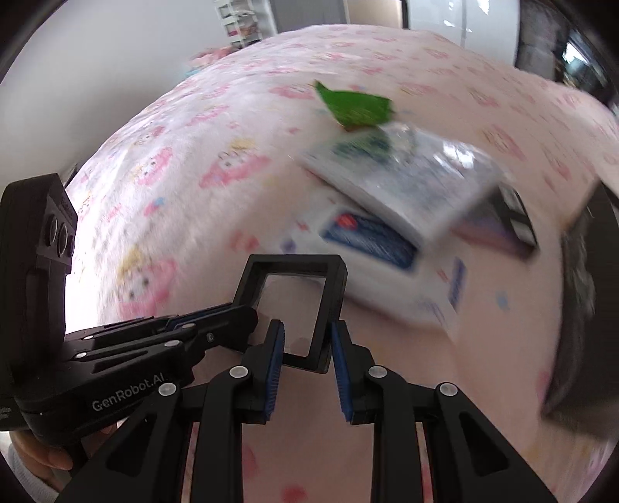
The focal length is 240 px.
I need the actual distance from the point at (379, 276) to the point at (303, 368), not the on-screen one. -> About 7.9 cm.
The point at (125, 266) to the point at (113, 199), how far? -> About 16.3 cm.
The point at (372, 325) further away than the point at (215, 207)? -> No.
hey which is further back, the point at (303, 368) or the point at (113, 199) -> The point at (113, 199).
